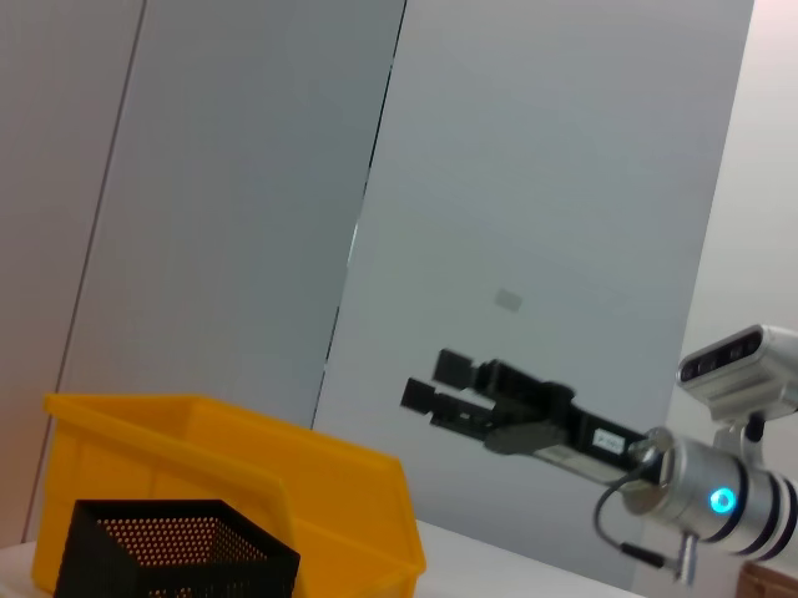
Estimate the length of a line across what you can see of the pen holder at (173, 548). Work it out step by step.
True size ≈ 9.3 cm
Edges: (64, 548), (292, 548)
Size in pixels = 292 - 64 = 228 px
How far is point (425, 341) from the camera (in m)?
0.900
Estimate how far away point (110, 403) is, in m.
0.507
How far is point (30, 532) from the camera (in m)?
0.546
